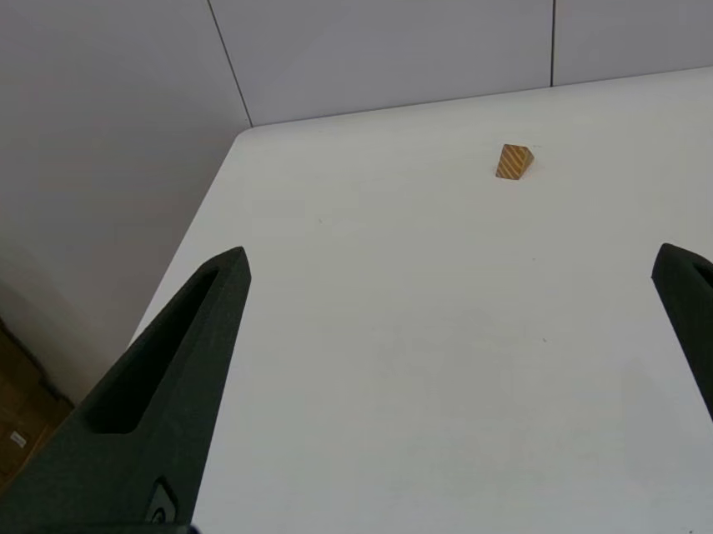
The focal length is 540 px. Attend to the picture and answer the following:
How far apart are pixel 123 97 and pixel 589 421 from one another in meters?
0.698

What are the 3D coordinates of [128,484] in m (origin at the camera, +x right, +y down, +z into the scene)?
(-0.028, 0.027, 0.069)

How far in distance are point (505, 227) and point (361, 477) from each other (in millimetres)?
259

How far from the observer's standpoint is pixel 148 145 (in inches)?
31.14

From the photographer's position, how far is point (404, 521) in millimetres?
288

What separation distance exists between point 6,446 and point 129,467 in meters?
1.279

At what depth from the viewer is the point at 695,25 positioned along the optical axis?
0.616 meters

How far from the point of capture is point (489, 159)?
56.8cm

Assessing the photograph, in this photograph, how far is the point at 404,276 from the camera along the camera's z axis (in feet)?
1.467

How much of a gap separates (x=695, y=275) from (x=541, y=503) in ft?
0.720

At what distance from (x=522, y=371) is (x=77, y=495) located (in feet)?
1.043

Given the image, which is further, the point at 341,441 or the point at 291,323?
the point at 291,323

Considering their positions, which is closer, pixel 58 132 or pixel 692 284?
pixel 692 284

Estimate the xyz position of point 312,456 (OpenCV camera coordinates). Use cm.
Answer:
(-2.6, 11.7, 33.3)

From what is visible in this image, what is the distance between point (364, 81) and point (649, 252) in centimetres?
43.4

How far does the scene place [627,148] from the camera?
534 mm

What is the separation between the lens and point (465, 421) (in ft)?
1.074

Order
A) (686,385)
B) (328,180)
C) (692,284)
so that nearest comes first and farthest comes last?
(692,284), (686,385), (328,180)

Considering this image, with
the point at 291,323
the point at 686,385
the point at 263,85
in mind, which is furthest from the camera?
the point at 263,85

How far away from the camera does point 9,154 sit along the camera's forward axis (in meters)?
0.821

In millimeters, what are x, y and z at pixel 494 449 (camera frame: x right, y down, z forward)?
(82, 109, 309)

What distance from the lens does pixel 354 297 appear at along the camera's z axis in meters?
0.439

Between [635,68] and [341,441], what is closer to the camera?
[341,441]
